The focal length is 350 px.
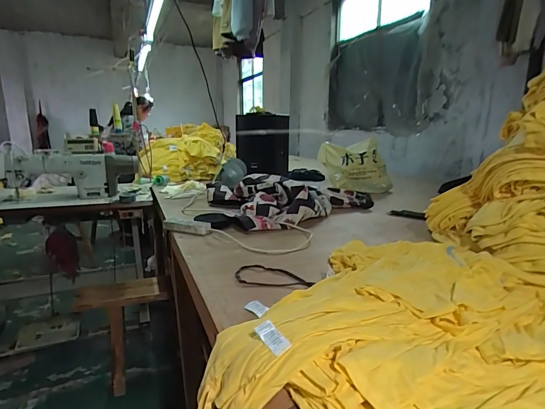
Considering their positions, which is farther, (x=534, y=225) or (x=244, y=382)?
(x=534, y=225)

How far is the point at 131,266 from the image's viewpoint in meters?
2.08

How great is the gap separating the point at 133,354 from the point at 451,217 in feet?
5.37

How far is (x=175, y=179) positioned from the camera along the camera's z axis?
217.5 centimetres

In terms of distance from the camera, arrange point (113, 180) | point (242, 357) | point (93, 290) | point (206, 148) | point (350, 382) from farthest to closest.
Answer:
1. point (206, 148)
2. point (113, 180)
3. point (93, 290)
4. point (242, 357)
5. point (350, 382)

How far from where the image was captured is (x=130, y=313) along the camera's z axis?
2.03 m

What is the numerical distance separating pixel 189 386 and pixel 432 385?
1.26 meters

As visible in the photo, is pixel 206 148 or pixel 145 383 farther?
pixel 206 148

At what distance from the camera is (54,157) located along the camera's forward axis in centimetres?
160.6

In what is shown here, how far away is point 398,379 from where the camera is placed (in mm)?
468

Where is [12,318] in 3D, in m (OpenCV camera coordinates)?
(-1.558, 0.685, 2.097)

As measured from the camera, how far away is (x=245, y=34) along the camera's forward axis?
1.53m

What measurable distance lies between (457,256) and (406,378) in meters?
0.44

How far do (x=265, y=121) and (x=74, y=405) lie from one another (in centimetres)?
154.6

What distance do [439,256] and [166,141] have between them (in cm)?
191.4

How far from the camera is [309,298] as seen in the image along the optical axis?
0.67 meters

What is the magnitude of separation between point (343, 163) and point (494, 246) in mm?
1150

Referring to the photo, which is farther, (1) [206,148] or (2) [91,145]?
(1) [206,148]

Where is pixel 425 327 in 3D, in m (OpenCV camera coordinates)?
(0.256, 0.206, 0.586)

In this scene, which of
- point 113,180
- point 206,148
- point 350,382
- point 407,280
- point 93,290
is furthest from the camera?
point 206,148

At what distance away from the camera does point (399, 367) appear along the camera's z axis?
48.4 centimetres

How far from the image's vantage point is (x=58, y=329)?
1.76 meters

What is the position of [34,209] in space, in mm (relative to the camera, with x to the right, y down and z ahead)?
(-1057, 24, 1553)
